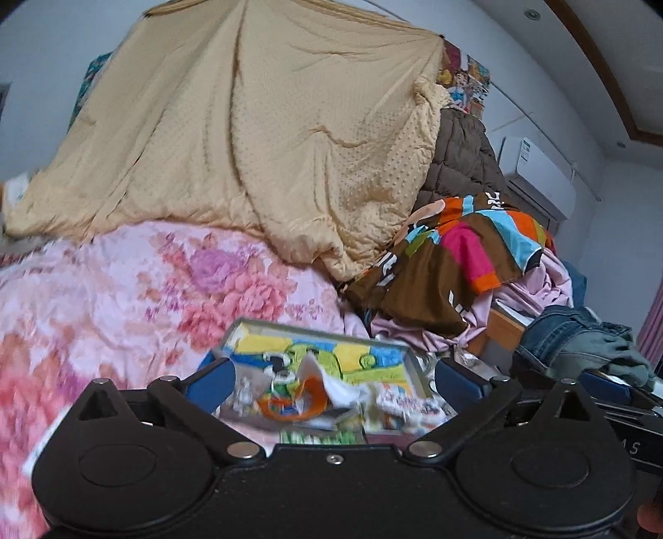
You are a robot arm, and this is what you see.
**Out of pixel (207,164) and the shallow box seen at (245,327), which is closer in?**
The shallow box seen at (245,327)

**How far from the camera would you say pixel (458,264) is?**
62.7cm

**Checking: how far is the pink flowered bedspread seen at (145,290) from my camera right now?**
52.8cm

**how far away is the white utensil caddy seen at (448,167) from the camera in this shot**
I can't tell, because I don't see any white utensil caddy.

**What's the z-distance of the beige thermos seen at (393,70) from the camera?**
I don't see any beige thermos in this image.

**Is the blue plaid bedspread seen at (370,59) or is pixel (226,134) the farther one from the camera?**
The camera can't see the blue plaid bedspread from here.

